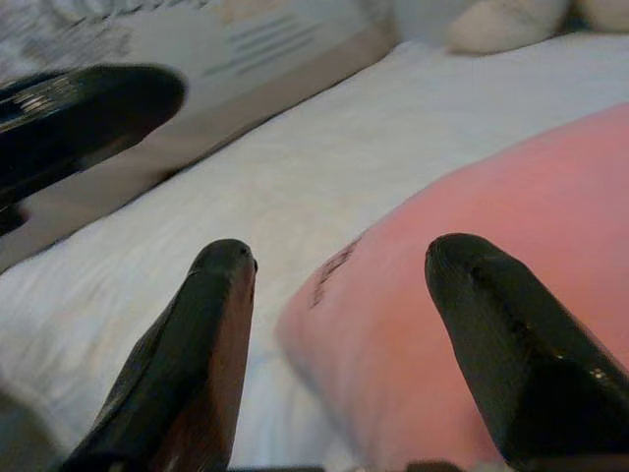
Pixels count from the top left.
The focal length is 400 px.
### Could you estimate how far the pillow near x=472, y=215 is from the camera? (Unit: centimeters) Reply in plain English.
The distance from the camera to the pillow near x=472, y=215 is 20.1cm.

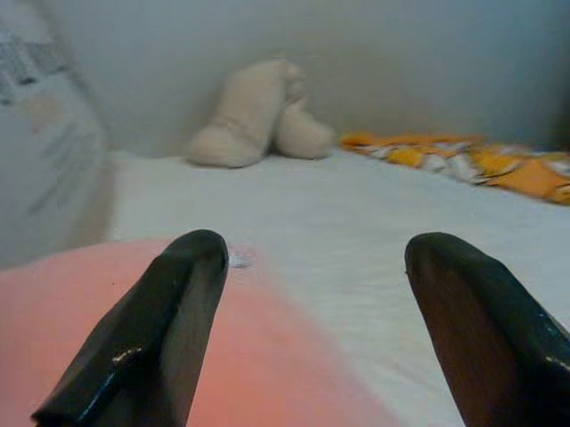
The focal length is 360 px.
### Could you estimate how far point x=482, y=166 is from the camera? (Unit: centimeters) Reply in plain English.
The distance from the camera to point x=482, y=166 is 106.7cm.

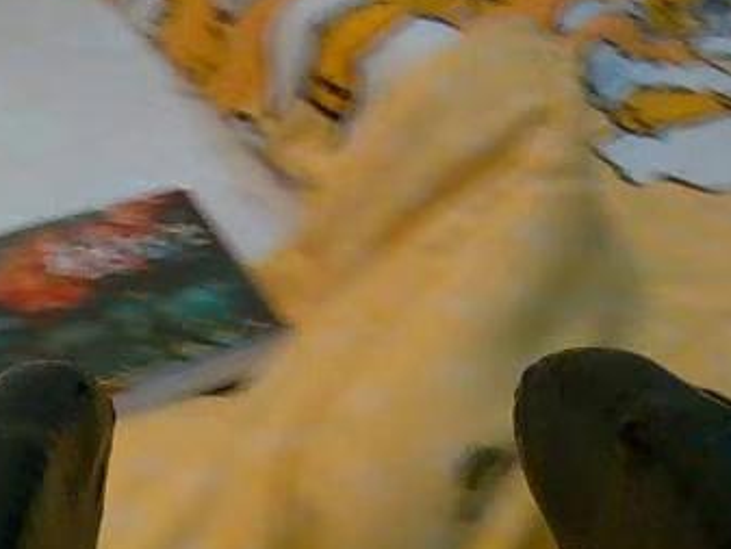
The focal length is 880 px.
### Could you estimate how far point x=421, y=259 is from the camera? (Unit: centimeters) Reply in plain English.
The distance from the camera to point x=421, y=259 is 32.6cm.

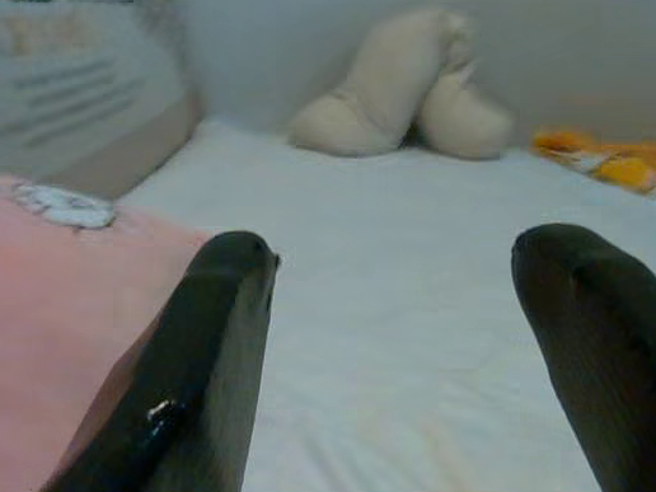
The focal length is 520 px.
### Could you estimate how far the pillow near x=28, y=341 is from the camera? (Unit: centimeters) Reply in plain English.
The distance from the camera to the pillow near x=28, y=341 is 23.1cm.

